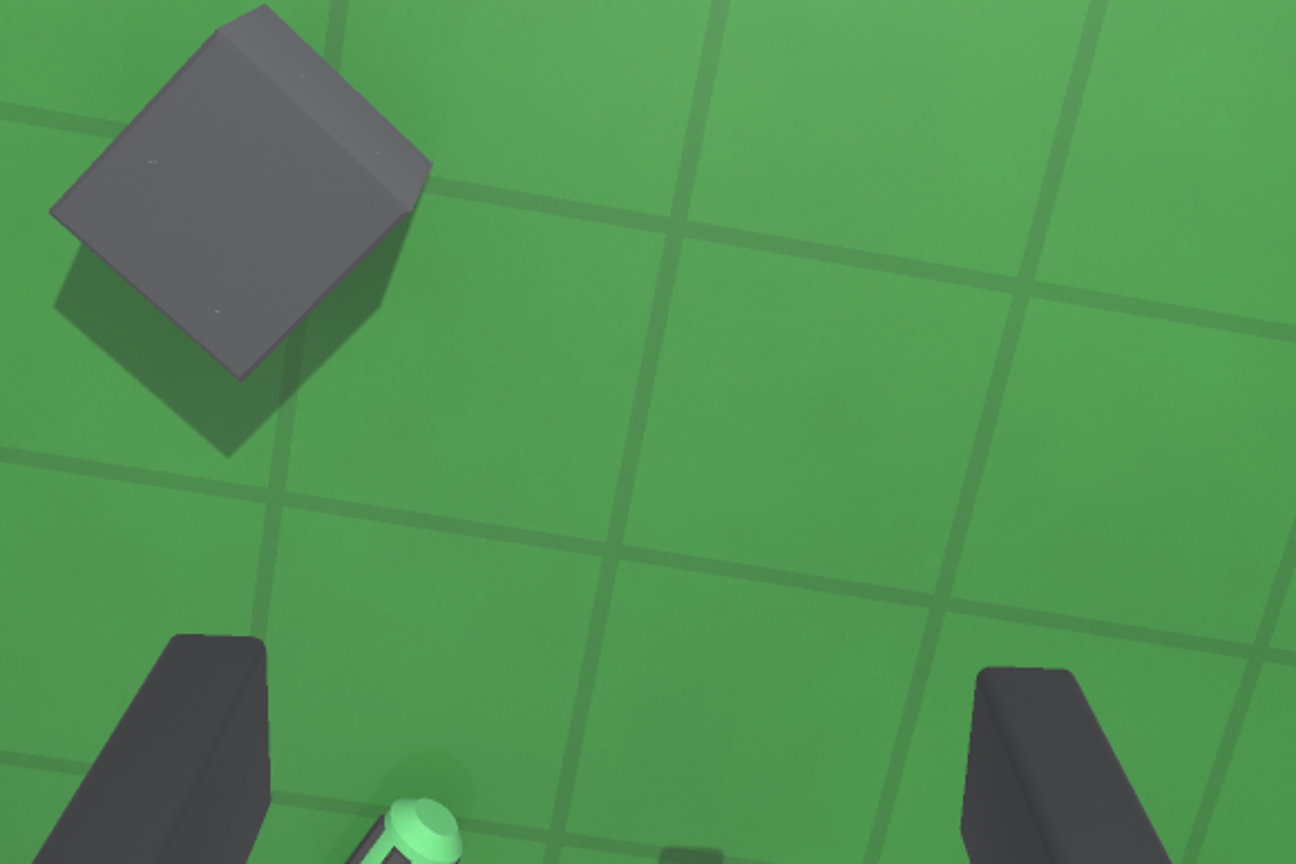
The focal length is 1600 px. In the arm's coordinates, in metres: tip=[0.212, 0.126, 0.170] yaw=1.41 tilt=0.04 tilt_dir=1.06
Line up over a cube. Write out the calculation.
Cube: at (244, 190)
Going straight down, the gripper lands at: (603, 355)
Gap right in the picture ≈ -0.050 m
Gap up in the picture ≈ 0.033 m
Picture right, in the arm's axes = (cos(yaw), sin(yaw)) = (cos(1.41), sin(1.41)) = (0.160, 0.987)
Picture up, in the arm's axes = (-sin(yaw), cos(yaw)) = (-0.987, 0.160)
Move = gap right · picture right + gap up · picture up = -0.050 · (0.160, 0.987) + 0.033 · (-0.987, 0.160) = (-0.041, -0.044) m
Target = tip + move = (0.212, 0.126) + (-0.041, -0.044) = (0.171, 0.082) m
Distance to move = √((-0.041)² + (-0.044)²) = 0.060 m
Lined up before the move (within 0.02 m)? 0.060 ≥ 0.02, so no
